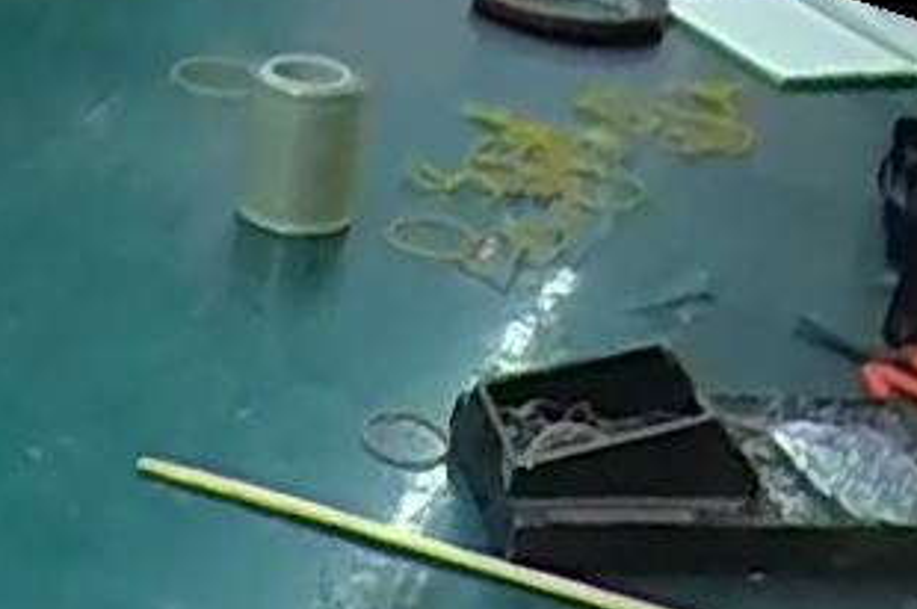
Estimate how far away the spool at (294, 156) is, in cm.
68.3
